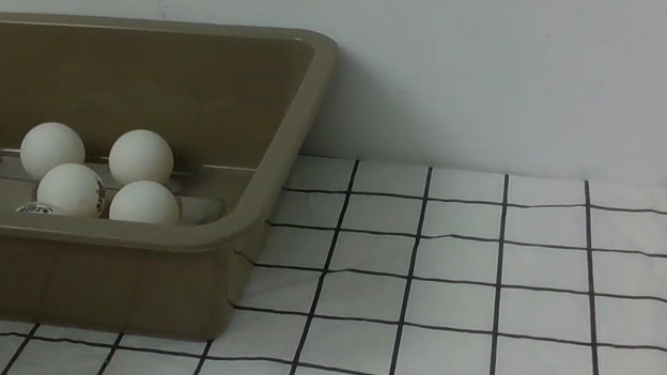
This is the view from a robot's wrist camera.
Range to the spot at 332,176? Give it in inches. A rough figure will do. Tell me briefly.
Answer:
25 in.
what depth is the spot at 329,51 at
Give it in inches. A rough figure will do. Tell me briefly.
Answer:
23 in from the camera.
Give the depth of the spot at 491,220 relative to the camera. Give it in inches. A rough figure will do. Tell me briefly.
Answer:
Roughly 23 in.
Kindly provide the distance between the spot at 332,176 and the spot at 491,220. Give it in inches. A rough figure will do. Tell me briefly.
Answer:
~4 in
